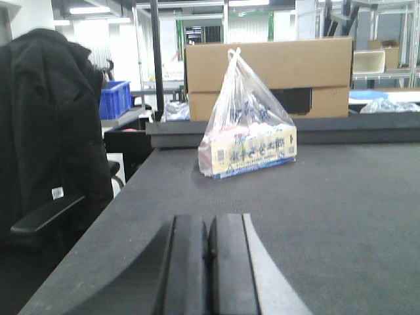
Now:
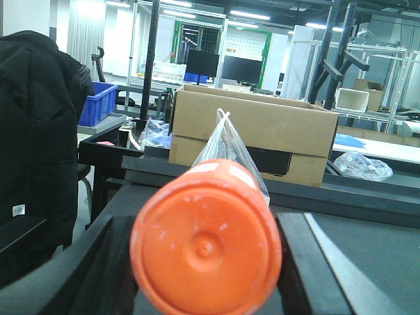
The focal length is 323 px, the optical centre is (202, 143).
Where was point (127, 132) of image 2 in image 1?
[147, 119]
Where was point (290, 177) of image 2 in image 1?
[314, 114]
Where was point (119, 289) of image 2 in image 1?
on the gripper
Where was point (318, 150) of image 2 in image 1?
[338, 79]
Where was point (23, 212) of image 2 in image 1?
[62, 195]
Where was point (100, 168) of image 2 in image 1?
[128, 156]
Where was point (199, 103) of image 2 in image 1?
[208, 55]
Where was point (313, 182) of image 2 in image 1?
[339, 114]
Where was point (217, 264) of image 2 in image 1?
out of view
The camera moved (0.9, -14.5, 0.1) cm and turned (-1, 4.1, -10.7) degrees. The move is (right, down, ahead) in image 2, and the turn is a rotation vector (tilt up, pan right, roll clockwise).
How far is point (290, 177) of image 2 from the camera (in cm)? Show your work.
In image 1: (314, 114)
Lens distortion: small
With the camera's turn undone = (314, 114) rotated by (1, -4.1, 10.7) degrees = (293, 128)
Disparity in y = 128 - 177 = -49 px
Pixels from centre = 128 - 143 = -15 px
Depth = (focal length · move down - pixels from centre · move ahead) / disparity = (323 · (-14.5) - (-15) · 0.1) / (-49) = (-4683.5 - (-1.5)) / (-49) = -4682 / (-49) = 95.6 cm
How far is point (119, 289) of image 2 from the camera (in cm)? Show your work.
In image 1: it moves with the camera, so can't triangulate
Estimated depth ≈ 8.7 cm
